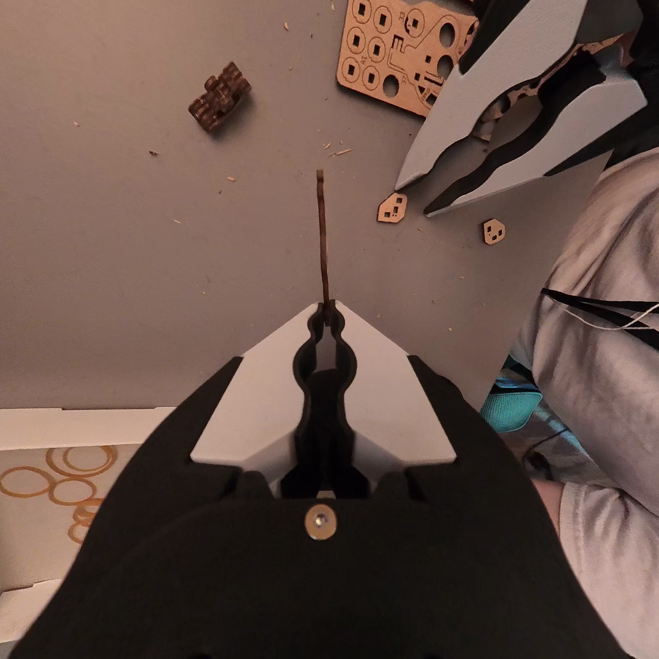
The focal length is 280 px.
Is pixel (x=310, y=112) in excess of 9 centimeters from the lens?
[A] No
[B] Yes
B
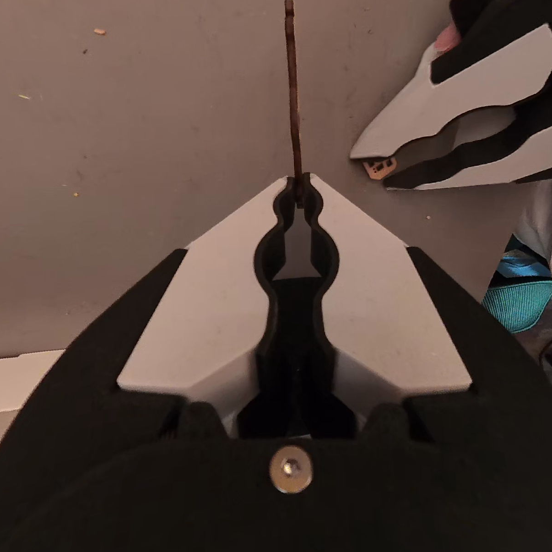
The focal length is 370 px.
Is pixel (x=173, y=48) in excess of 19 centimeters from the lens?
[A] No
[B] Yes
A
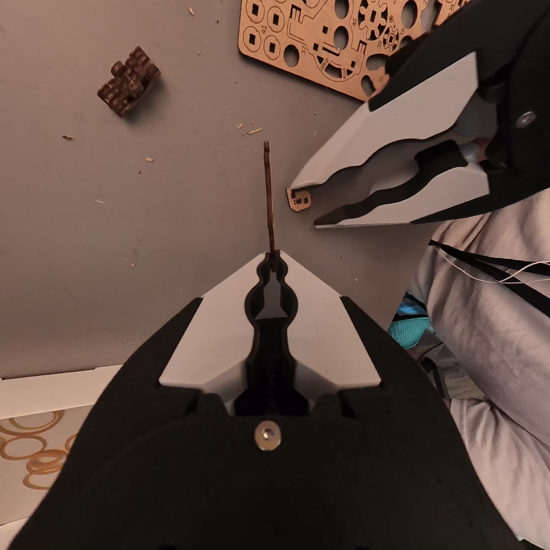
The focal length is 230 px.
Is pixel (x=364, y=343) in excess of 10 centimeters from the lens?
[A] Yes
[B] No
B
